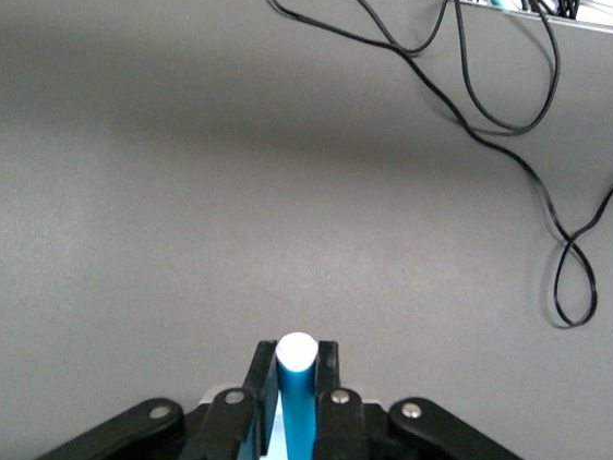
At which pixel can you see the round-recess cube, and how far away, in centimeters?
I don't see any round-recess cube in this image.
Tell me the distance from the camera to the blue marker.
14.7 cm
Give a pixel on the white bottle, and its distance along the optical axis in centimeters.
I'd need a view that shows the white bottle, and this one doesn't.
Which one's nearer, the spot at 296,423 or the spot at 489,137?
the spot at 296,423
